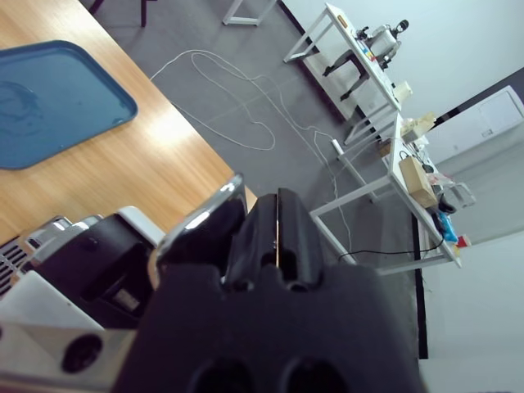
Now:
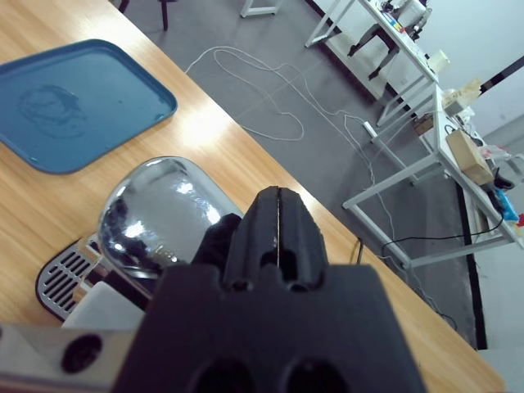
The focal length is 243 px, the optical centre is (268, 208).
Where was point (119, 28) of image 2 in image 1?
[87, 30]
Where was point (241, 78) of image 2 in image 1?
[216, 83]
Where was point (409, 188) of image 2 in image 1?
[369, 205]
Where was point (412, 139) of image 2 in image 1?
[375, 159]
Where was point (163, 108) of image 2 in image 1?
[123, 113]
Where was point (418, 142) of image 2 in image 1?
[381, 162]
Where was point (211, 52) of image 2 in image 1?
[189, 54]
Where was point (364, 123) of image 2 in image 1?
[333, 140]
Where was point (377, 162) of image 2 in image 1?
[342, 178]
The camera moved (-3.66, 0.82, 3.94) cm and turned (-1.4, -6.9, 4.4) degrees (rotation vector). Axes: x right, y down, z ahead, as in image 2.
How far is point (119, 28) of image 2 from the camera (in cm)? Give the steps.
Match in image 1: (87, 30)
Lens distortion: too large to triangulate
Depth ≈ 43.0 cm
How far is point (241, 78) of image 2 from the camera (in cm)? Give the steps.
Match in image 1: (216, 83)
Lens distortion: small
Without the rotation = (216, 83) rotated by (1.4, 6.9, -4.4) degrees = (236, 81)
Parallax in x = 236 - 241 = -5 px, too small to triangulate
Depth ≈ 184.2 cm
